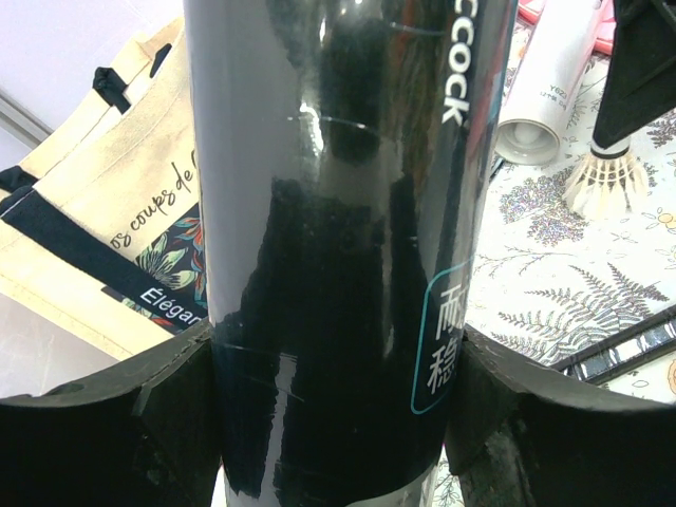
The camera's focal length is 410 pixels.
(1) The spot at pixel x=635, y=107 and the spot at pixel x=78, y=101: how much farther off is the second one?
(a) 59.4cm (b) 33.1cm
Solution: b
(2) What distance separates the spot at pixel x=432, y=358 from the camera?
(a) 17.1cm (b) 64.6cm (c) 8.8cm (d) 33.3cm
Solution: c
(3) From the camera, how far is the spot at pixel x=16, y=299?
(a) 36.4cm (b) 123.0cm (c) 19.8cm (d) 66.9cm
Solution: a
